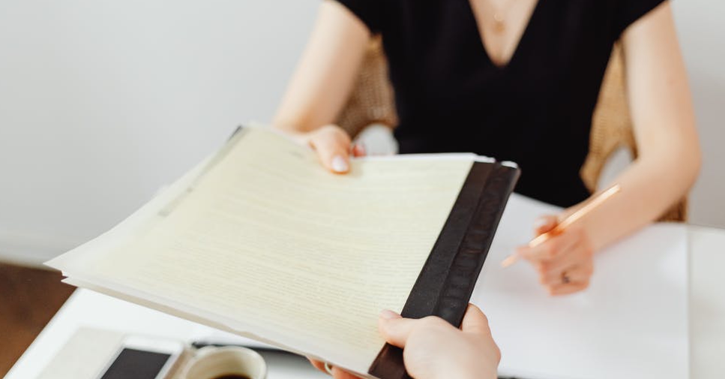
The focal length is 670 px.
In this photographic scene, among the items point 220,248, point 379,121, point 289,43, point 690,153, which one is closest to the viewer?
point 220,248

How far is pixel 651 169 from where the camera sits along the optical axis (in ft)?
3.23

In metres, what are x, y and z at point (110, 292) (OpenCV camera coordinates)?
(-0.19, 0.08, 0.51)

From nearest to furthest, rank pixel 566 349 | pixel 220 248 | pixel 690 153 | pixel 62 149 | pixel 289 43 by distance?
1. pixel 220 248
2. pixel 566 349
3. pixel 690 153
4. pixel 289 43
5. pixel 62 149

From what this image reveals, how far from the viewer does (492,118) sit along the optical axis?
118 cm

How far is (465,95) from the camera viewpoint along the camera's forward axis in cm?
117

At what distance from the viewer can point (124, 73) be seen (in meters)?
1.78

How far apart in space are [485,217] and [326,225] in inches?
6.1

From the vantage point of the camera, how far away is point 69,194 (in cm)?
201

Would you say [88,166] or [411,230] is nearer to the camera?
[411,230]

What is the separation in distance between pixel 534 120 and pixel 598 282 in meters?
0.43

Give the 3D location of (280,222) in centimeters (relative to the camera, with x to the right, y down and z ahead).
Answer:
(-8, 3, 65)

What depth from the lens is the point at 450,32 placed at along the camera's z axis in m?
1.14

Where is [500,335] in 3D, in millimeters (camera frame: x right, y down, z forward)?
(152, 161, 733)

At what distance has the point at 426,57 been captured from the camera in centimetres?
119

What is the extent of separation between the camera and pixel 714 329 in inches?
29.9

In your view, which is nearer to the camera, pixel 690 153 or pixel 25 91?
pixel 690 153

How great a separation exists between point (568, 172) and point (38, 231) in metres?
1.64

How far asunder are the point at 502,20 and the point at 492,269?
0.51 m

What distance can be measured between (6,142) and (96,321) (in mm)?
1370

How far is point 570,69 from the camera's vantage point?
3.75 ft

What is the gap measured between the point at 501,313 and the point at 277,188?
293mm

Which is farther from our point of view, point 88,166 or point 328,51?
point 88,166
